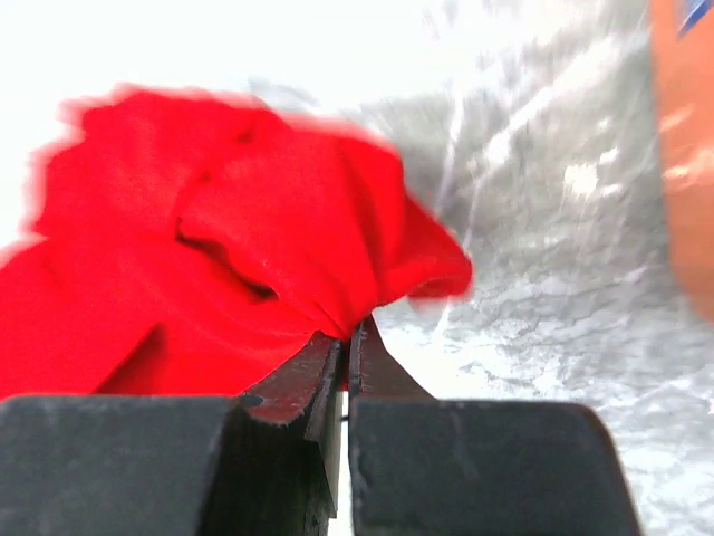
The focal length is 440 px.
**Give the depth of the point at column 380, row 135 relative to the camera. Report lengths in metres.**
0.266

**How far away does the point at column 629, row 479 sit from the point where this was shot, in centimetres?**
25.4

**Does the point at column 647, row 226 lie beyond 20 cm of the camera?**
Yes

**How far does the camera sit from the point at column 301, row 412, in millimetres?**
66

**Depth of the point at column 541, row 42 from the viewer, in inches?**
9.5

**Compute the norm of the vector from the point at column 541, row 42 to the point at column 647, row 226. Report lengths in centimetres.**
11.7

